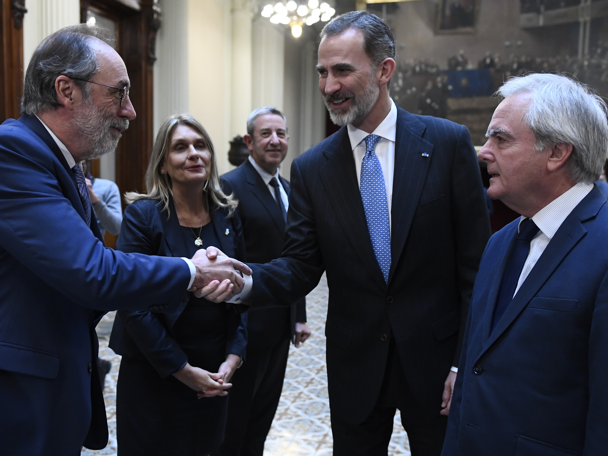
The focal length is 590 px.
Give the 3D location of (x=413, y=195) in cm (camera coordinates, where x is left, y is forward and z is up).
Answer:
(-40, 217, 12)

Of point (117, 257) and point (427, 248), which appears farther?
point (427, 248)

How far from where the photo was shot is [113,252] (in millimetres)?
1785

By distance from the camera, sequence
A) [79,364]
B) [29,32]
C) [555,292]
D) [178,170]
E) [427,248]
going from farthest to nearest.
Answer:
1. [29,32]
2. [178,170]
3. [427,248]
4. [79,364]
5. [555,292]

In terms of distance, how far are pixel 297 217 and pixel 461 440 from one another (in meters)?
1.14

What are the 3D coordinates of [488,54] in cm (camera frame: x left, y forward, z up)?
(-380, 1215, 357)

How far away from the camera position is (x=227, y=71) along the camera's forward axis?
1039 cm

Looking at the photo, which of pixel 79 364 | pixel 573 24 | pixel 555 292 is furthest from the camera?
pixel 573 24

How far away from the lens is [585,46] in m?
11.5

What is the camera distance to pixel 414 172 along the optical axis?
86.7 inches

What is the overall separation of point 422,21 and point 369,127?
11.1 meters

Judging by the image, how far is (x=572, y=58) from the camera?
11567mm

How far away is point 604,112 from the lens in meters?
1.64

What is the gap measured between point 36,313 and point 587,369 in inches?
57.2

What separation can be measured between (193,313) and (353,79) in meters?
1.16

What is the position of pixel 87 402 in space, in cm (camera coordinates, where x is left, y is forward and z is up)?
(66, 178, -53)

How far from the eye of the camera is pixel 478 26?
1217 centimetres

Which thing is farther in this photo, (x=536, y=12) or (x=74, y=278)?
(x=536, y=12)

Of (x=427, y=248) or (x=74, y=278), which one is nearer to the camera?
(x=74, y=278)

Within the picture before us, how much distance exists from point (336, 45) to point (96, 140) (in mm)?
965

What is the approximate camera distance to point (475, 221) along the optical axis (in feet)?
7.11

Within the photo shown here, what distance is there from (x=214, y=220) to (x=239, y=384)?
0.88 meters

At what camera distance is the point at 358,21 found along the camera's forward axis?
2.25 meters
